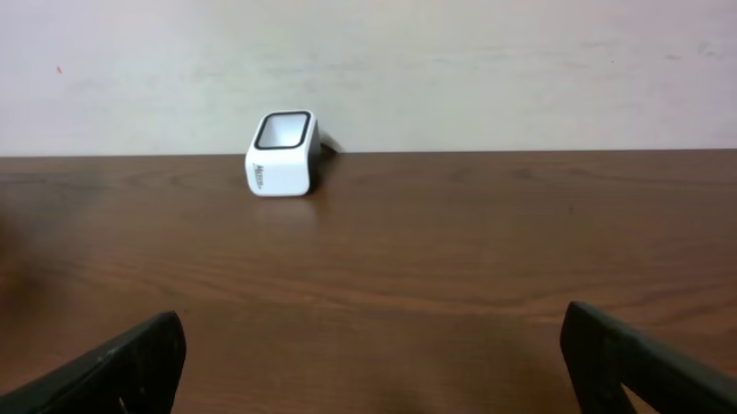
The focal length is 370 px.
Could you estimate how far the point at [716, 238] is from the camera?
Seen from the camera, the point at [716, 238] lies at a depth of 0.346m.

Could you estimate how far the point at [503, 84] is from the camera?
Seen from the camera, the point at [503, 84] lies at a depth of 0.516m.

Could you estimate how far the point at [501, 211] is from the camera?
Seen from the camera, the point at [501, 211] lies at a depth of 0.423m.

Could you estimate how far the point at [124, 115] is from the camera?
Seen from the camera, the point at [124, 115] lies at a depth of 0.658m.

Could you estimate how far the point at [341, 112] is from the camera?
Seen from the camera, the point at [341, 112] lies at a depth of 0.581m.

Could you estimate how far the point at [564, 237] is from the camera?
Seen from the camera, the point at [564, 237] lies at a depth of 0.371m.

